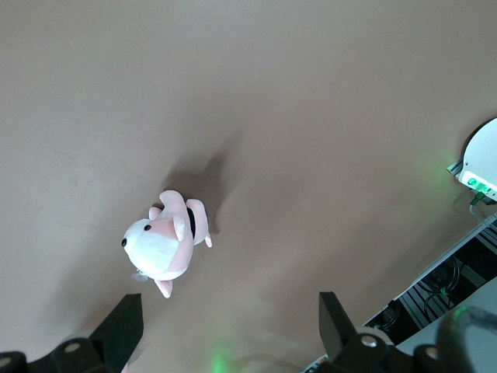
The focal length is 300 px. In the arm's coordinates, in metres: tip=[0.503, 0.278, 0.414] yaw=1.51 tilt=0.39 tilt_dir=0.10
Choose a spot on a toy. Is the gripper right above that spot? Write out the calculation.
Toy: pixel (158, 244)
Spot straight below the gripper: (224, 110)
Gap right in the image ~ -0.112 m
Gap up in the image ~ -0.164 m
Image right, in the arm's axes = (cos(yaw), sin(yaw)) = (cos(1.51), sin(1.51)) = (0.061, 0.998)
Image up, in the arm's axes = (-sin(yaw), cos(yaw)) = (-0.998, 0.061)
Move = gap right * image right + gap up * image up = -0.112 * (0.061, 0.998) + (-0.164) * (-0.998, 0.061) = (0.157, -0.122) m
Target = tip + move = (0.503, 0.278) + (0.157, -0.122) = (0.660, 0.156) m
Distance to move = sqrt(0.157**2 + (-0.122)**2) = 0.199 m
Lined up (within 0.02 m)? 0.199 >= 0.02, so no
